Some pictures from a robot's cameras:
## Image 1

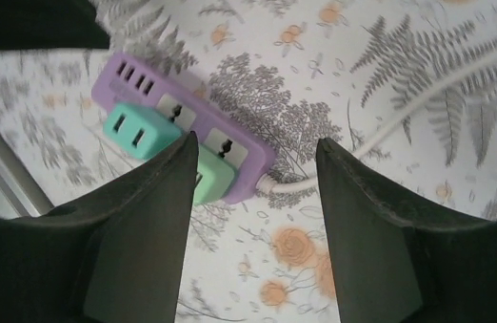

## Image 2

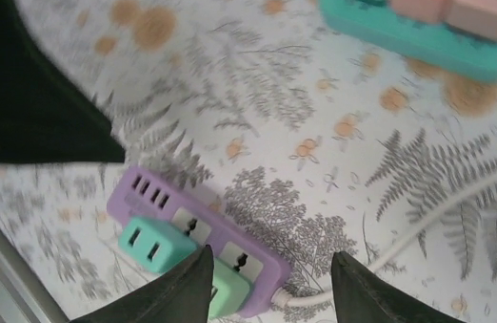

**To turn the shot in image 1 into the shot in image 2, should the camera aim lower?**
no

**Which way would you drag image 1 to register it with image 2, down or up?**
down

